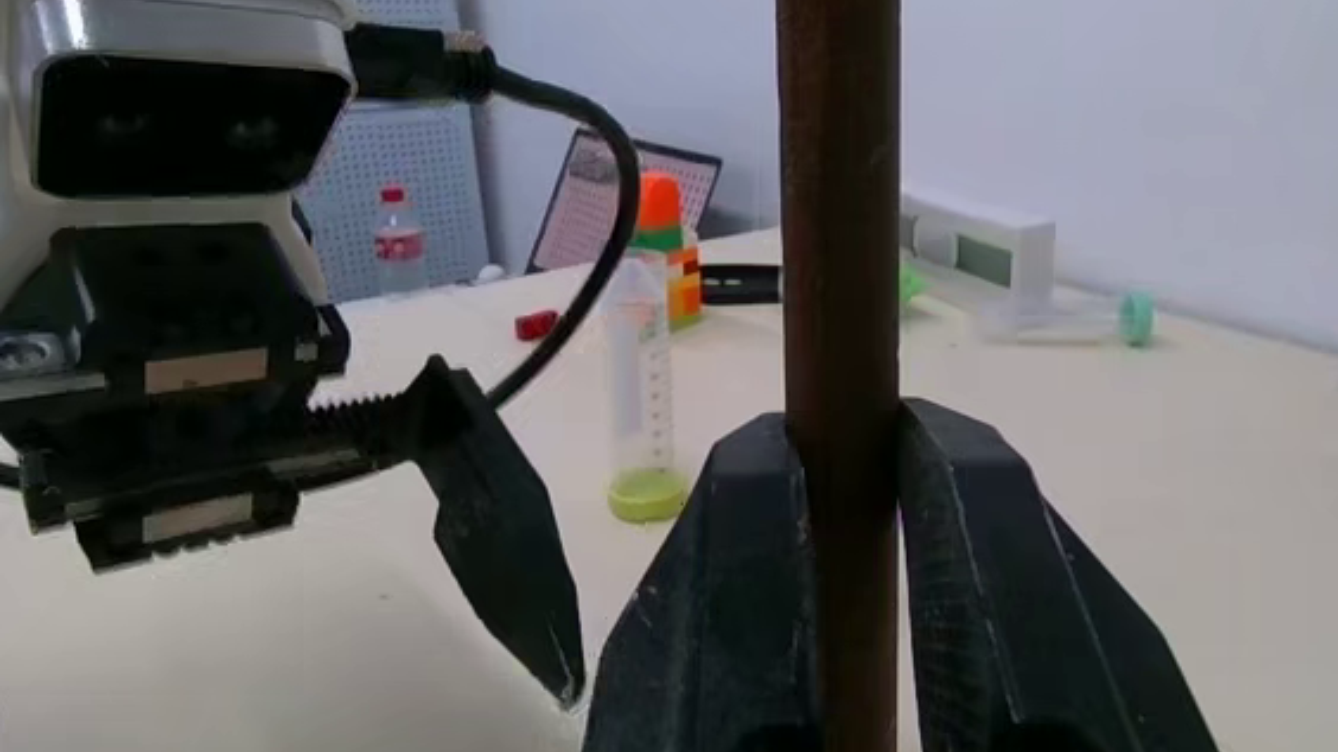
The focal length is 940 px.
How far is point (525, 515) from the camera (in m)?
0.181
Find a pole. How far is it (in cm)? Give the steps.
Pixel: (833, 138)
Endpoints: (786, 353), (897, 353)
Apparent size = 897 - 786 = 111 px
True size ~ 1.1 cm
Distance from the camera = focal length * true size / apparent size = 940 * 1.1 / 111 = 9.3 cm
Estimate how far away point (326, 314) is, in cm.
18.7
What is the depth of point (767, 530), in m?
0.071
